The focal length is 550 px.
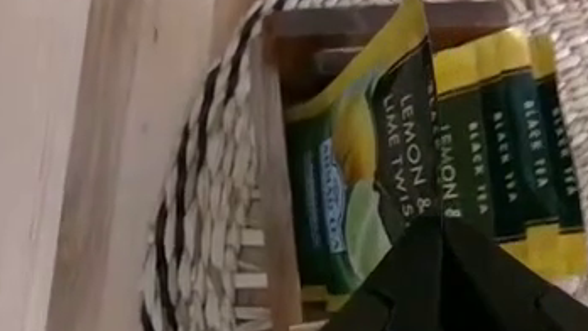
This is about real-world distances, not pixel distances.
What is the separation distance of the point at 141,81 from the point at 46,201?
51 millimetres

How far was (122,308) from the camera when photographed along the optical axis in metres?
0.197

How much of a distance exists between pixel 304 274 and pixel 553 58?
0.303 feet

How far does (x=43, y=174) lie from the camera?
0.204m

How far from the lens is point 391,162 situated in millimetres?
138

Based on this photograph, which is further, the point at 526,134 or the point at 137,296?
the point at 137,296

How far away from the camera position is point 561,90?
208 millimetres

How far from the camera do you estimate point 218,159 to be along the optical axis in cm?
20.1

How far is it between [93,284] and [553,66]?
16.3 cm

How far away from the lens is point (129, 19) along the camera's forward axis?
0.214 meters

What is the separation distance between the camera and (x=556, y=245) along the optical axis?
132 mm

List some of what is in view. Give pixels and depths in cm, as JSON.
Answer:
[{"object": "yellow-green sachet", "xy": [357, 169], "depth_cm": 14.5}]

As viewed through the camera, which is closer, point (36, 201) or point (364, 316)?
point (364, 316)

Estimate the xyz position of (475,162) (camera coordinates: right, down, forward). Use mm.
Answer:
(48, -1, 140)

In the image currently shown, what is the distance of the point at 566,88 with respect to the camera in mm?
208

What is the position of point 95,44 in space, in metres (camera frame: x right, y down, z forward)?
(-0.070, -0.044, 0.212)

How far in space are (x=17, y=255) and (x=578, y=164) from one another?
205mm

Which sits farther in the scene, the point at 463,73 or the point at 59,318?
the point at 59,318
